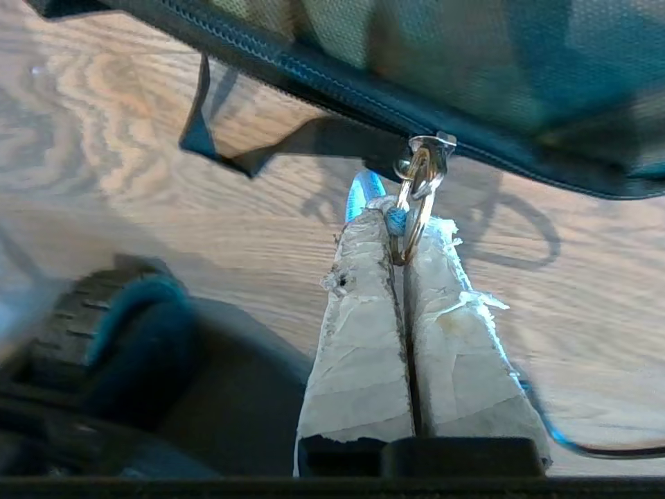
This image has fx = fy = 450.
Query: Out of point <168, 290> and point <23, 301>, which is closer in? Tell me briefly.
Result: Pretty sure it's point <168, 290>.
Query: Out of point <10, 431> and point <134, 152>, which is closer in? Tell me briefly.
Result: Pretty sure it's point <10, 431>.
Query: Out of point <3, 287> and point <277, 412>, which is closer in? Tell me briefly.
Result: Pretty sure it's point <277, 412>.
